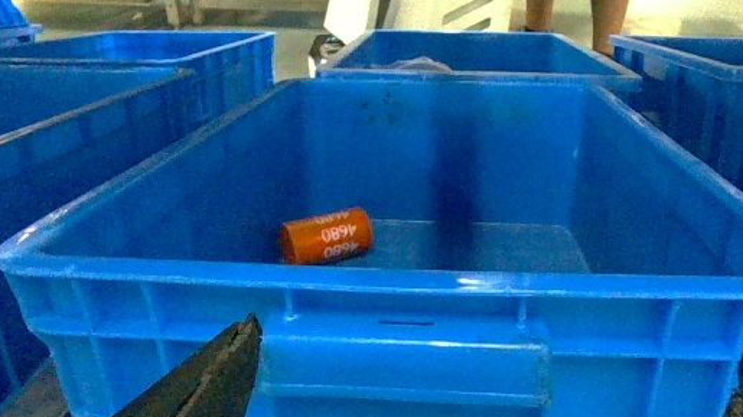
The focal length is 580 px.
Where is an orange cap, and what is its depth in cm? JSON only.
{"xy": [326, 235], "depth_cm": 53.7}
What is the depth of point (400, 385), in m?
0.206
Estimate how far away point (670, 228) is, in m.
0.355
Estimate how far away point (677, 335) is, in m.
0.212
